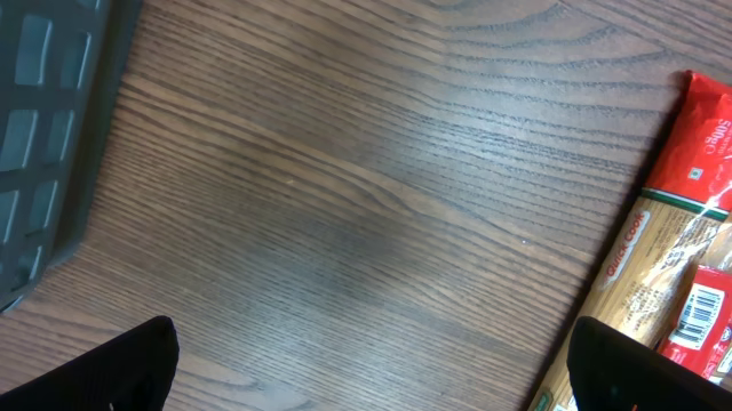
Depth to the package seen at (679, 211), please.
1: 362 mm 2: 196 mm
2
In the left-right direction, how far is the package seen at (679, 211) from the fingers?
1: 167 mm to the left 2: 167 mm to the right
2
